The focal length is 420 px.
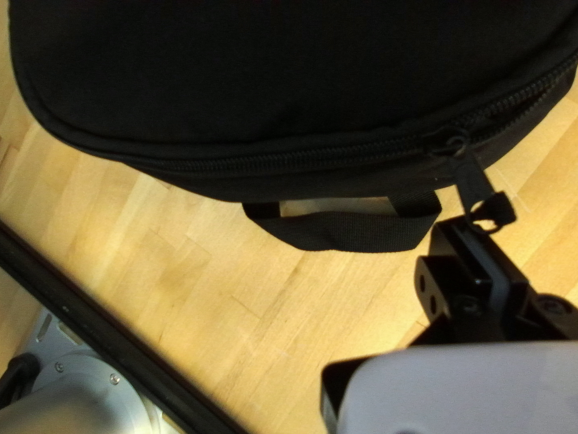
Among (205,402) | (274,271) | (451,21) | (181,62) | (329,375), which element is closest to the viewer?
(329,375)

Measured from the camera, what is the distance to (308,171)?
0.163 meters

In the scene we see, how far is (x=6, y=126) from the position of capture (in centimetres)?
36.4

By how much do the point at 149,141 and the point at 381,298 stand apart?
180mm

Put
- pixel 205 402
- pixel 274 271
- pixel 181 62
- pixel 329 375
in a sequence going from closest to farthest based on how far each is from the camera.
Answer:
pixel 329 375 → pixel 181 62 → pixel 274 271 → pixel 205 402

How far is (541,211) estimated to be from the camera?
0.247m

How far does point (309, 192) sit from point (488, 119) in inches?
2.81

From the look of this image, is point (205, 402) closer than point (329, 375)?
No

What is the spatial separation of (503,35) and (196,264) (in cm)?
24.8

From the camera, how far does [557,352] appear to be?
0.079m

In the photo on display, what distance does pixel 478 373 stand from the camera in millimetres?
75

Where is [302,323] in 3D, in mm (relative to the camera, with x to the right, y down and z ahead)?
(10, 76, 297)

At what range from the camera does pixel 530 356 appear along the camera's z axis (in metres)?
0.078

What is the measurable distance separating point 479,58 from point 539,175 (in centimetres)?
13.8

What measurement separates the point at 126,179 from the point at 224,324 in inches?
5.41

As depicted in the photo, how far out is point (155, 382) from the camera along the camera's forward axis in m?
0.324

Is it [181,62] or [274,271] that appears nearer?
[181,62]

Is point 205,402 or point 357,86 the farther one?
point 205,402

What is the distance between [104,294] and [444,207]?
10.76 inches

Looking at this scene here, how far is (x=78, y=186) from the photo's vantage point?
34.7 cm

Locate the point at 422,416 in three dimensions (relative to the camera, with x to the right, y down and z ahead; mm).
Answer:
(22, 33, 69)

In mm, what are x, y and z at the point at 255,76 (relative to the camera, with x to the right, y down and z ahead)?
(-13, -53, 159)

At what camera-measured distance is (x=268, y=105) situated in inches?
6.23
